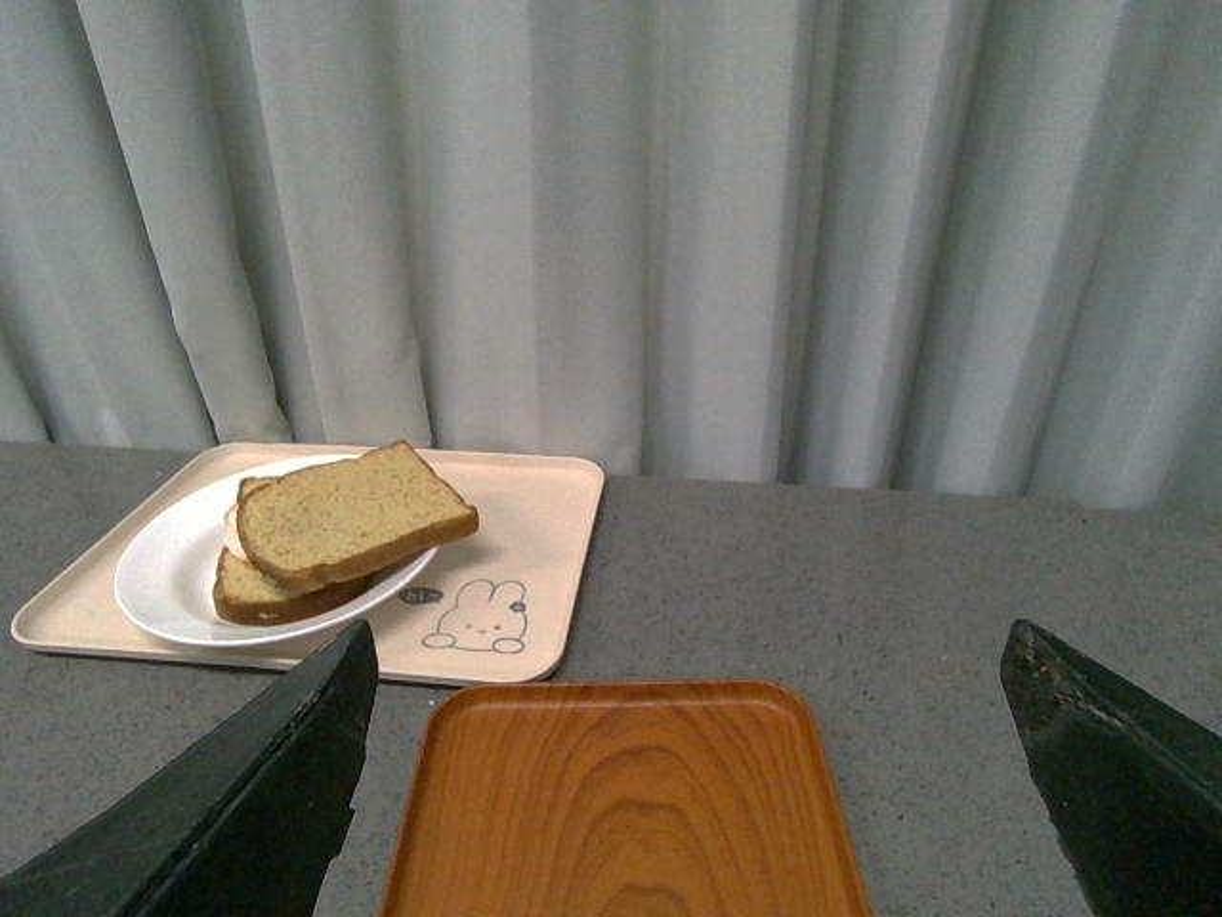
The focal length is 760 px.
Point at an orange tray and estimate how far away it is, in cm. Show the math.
Location: (617, 797)
Edge pixels: (409, 798), (835, 798)
Size in pixels = 835 - 409 = 426 px
Physical size ≈ 22.5 cm
Depth = focal length * physical size / size in pixels = 760 * 22.5 / 426 = 40.1 cm
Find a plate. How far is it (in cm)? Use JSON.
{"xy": [167, 564], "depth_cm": 57.9}
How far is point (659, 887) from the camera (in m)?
0.36
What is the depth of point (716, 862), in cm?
37.3
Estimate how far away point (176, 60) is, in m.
0.54
